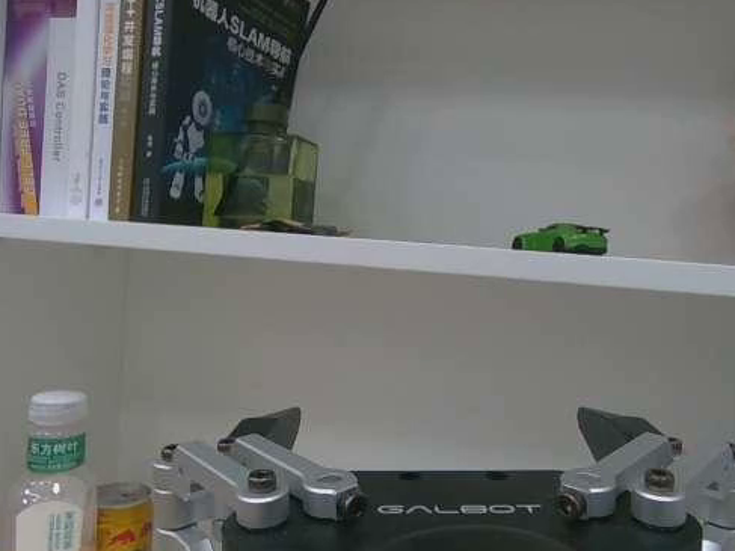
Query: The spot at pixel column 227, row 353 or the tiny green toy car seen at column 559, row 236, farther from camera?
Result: spot at pixel column 227, row 353
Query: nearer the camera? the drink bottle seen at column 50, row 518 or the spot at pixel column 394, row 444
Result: drink bottle seen at column 50, row 518
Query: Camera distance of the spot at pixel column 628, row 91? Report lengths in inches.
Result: 22.1
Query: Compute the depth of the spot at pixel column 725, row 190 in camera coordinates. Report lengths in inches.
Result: 21.1
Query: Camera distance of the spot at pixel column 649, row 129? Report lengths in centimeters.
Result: 55.6
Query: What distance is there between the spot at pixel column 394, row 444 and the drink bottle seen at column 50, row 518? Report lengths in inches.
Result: 12.4
